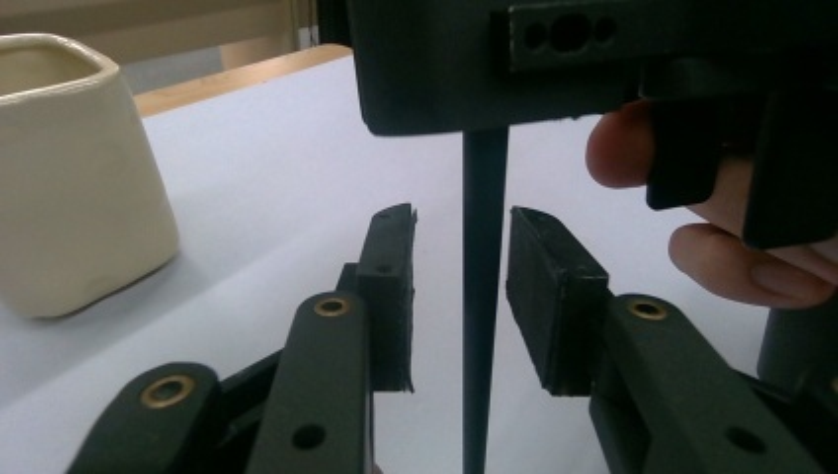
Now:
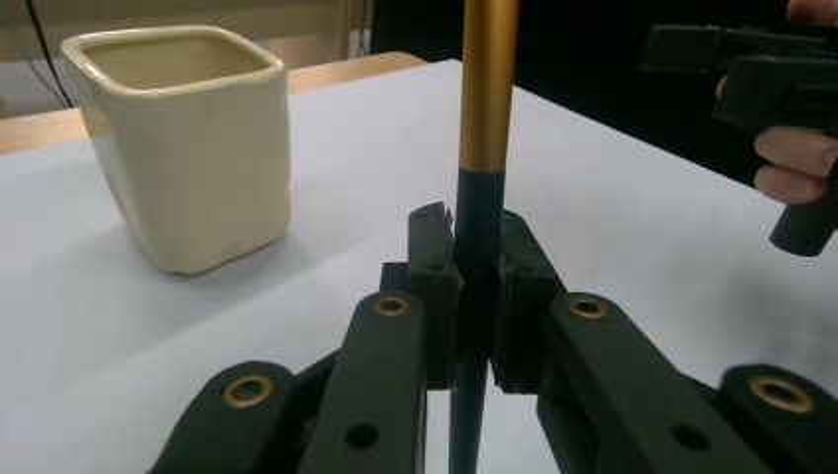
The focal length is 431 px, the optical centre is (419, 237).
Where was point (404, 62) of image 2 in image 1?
[332, 54]
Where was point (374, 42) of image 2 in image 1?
[321, 37]
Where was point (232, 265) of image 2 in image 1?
[113, 299]
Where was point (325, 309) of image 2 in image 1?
[217, 336]
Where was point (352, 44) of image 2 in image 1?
[303, 42]
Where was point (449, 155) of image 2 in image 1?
[372, 147]
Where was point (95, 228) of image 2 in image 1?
out of view
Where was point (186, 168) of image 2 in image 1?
[5, 201]
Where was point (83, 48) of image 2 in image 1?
out of view
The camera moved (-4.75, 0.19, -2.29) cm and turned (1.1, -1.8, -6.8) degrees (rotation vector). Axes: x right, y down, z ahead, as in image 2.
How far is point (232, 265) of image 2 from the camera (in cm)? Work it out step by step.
Same point in image 1: (113, 299)
Lens distortion: small
Corrected for the turn = (113, 299) rotated by (-1.1, 1.8, 6.8) degrees = (127, 271)
Shift in x = 127 − 232 = -105 px
Pixels from centre = 127 − 419 = -292 px
Depth = (focal length × move right − pixels from centre × move ahead) ÷ shift = (431 × (-4.75) − (-292) × (-2.29)) ÷ (-105) = (-2047.25 − 668.68) ÷ (-105) = -2715.93 ÷ (-105) = 25.9 cm
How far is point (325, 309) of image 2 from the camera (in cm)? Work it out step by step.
Same point in image 1: (217, 336)
Lens distortion: small
Corrected for the turn = (217, 336) rotated by (-1.1, 1.8, 6.8) degrees = (222, 320)
Shift in x = 222 − 325 = -103 px
Pixels from centre = 222 − 419 = -197 px
Depth = (focal length × move right − pixels from centre × move ahead) ÷ shift = (431 × (-4.75) − (-197) × (-2.29)) ÷ (-103) = (-2047.25 − 451.13) ÷ (-103) = -2498.38 ÷ (-103) = 24.3 cm
